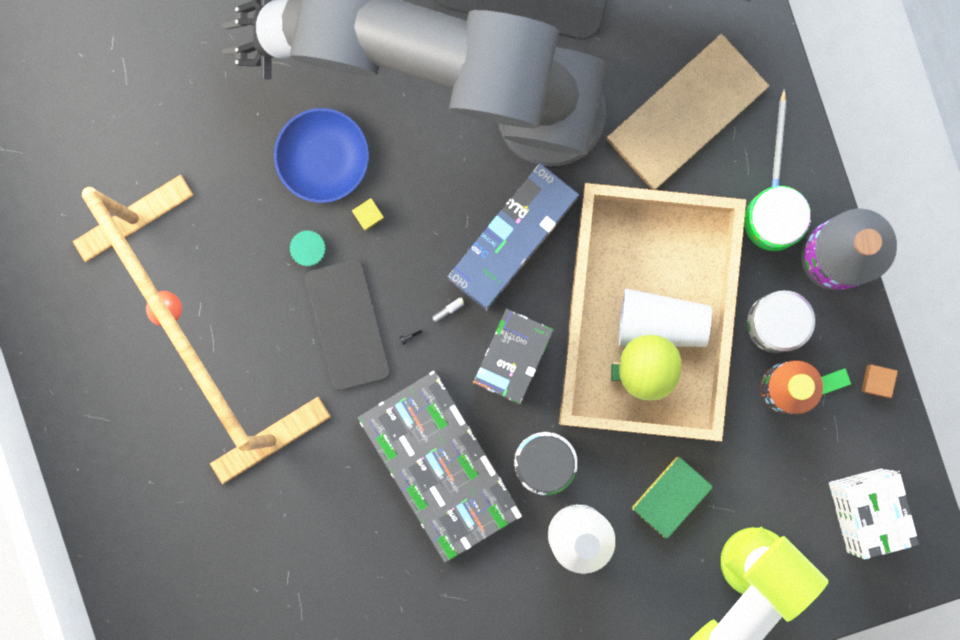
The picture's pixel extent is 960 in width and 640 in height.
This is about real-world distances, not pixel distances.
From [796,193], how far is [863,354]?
242 millimetres

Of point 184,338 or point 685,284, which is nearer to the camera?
point 184,338

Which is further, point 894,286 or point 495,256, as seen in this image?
point 894,286

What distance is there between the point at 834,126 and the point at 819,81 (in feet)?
0.235

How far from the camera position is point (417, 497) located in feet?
11.850

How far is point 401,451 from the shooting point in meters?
3.614

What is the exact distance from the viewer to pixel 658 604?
3.640 m

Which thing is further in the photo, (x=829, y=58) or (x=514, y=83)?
(x=829, y=58)

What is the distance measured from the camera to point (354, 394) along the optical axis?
3648 mm

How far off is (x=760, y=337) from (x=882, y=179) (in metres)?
0.880

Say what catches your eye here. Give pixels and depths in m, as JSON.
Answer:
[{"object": "box", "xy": [687, 112], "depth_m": 3.628}, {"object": "cap", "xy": [307, 248], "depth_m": 3.634}]

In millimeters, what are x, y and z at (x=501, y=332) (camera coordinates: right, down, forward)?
(26, 15, 3479)

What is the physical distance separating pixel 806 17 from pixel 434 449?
43.80 inches

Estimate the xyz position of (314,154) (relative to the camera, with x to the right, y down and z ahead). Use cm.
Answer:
(-20.9, -20.9, 365.4)

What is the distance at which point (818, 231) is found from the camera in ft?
11.551

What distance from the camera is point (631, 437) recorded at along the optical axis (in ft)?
11.963

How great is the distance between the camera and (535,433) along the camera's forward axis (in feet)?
11.963

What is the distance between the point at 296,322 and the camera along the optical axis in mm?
3651
